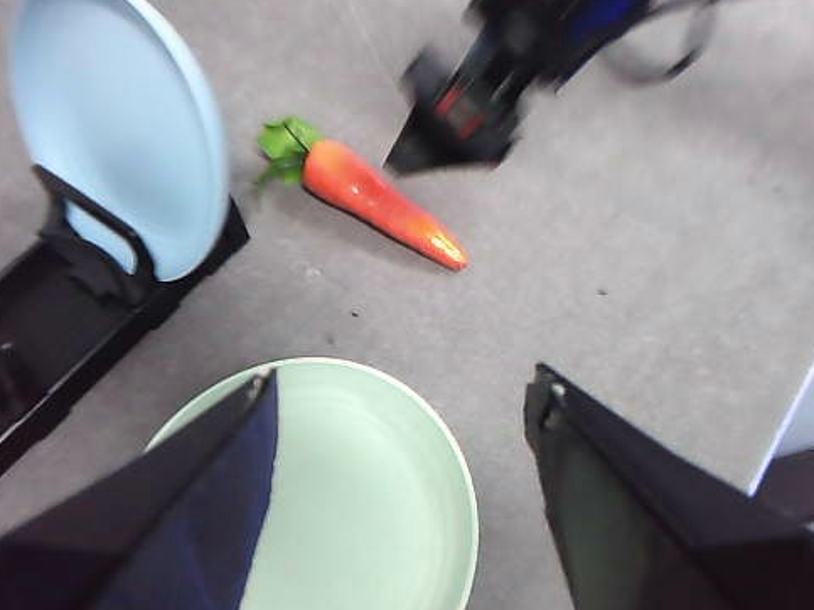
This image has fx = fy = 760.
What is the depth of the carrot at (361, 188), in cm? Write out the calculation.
True size ≈ 15.0 cm
Edges: (260, 142), (441, 224)
Size in pixels = sqrt((441 - 260)^2 + (224 - 142)^2) = 199 px
Distance = focal length * true size / size in pixels = 760 * 15.0 / 199 = 57.3 cm
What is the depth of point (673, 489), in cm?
8.8
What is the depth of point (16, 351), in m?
0.443
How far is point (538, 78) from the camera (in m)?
0.382
